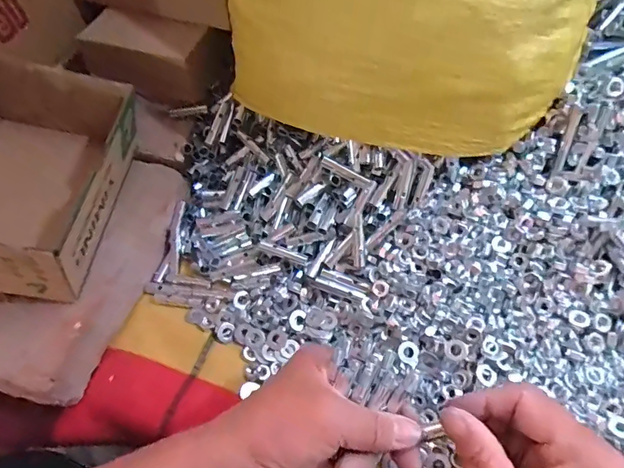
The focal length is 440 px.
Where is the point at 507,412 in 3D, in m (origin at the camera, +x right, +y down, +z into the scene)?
(0.108, 0.099, 0.247)

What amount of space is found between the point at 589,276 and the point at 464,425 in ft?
0.540

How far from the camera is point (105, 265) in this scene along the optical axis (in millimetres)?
360

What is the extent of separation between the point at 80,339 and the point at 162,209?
5.40 inches

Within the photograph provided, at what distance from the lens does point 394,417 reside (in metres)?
0.261

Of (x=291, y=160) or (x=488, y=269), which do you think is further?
(x=291, y=160)

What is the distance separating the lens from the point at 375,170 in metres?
0.367

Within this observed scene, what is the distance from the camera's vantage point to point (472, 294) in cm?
35.0

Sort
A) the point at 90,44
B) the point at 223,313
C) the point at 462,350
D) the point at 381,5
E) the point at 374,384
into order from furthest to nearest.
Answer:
the point at 90,44 → the point at 223,313 → the point at 462,350 → the point at 381,5 → the point at 374,384

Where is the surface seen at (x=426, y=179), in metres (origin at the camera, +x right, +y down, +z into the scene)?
(0.095, -0.045, 0.371)

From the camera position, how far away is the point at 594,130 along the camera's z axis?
1.091 feet

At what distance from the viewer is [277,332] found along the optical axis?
0.372m

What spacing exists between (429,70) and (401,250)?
0.452 ft

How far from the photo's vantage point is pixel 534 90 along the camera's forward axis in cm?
31.6

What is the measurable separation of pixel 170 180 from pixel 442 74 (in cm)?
26.6

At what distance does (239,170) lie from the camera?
42.3cm

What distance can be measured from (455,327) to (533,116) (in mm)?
172

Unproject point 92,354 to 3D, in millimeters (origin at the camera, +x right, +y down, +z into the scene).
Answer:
(-175, 96, 348)

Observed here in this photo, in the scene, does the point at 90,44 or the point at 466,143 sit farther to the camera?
the point at 90,44

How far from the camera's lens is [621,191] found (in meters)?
0.330

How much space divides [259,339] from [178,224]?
0.141 metres

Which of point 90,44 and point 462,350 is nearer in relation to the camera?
point 462,350

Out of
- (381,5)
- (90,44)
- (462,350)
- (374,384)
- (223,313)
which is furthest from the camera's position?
(90,44)
